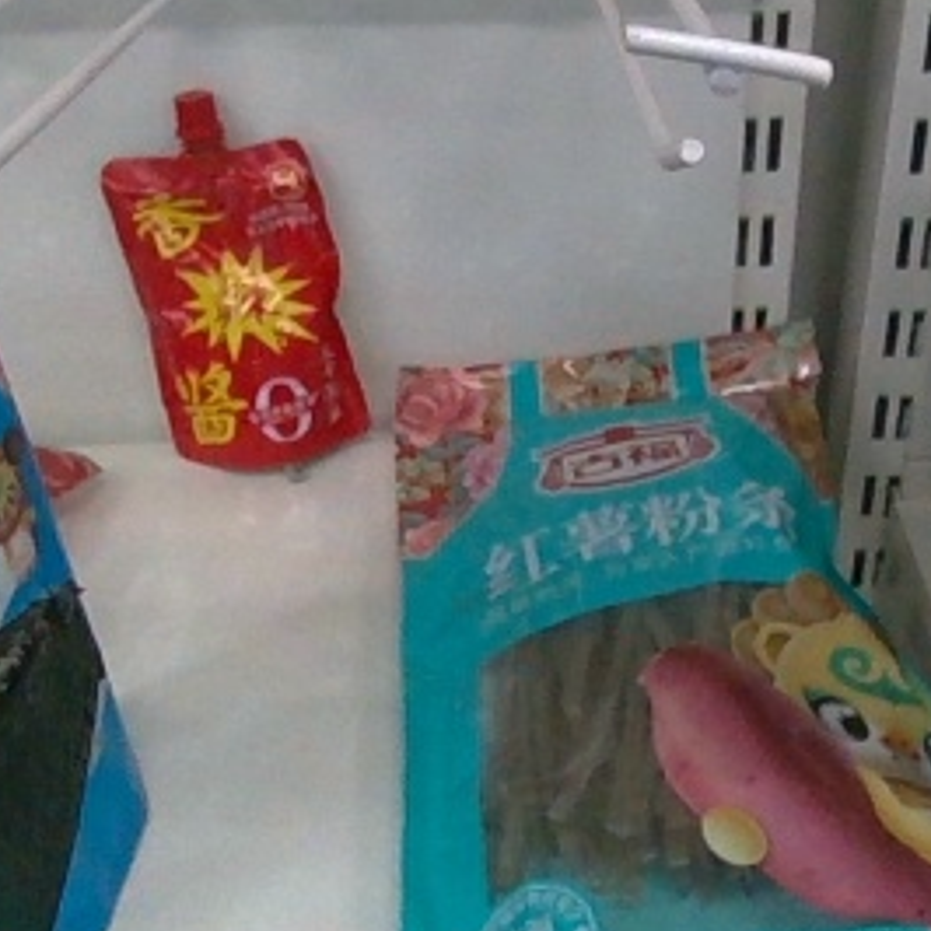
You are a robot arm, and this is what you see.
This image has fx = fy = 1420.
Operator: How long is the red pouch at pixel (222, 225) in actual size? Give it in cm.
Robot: 18 centimetres
